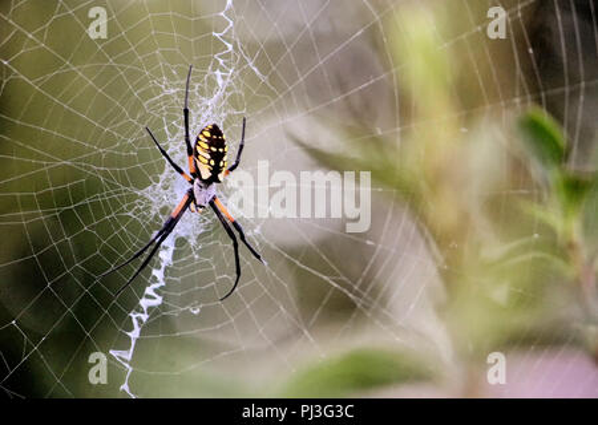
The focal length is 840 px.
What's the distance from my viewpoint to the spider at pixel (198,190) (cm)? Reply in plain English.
I'd say 25.9 cm.
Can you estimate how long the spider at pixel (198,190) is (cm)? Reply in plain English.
My estimate is 7.0 cm.
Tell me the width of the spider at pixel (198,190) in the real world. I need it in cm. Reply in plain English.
Something like 4.2 cm.
